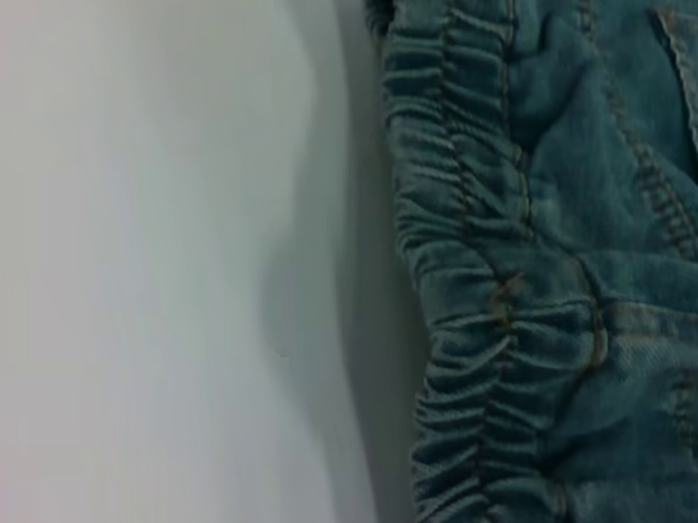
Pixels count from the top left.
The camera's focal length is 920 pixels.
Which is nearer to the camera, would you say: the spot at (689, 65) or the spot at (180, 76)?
The spot at (180, 76).
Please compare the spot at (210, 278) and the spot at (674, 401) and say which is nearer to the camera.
The spot at (210, 278).
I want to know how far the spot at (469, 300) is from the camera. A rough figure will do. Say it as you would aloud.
Twenty-one centimetres.
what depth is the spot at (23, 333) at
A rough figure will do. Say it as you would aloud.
Eighteen centimetres.
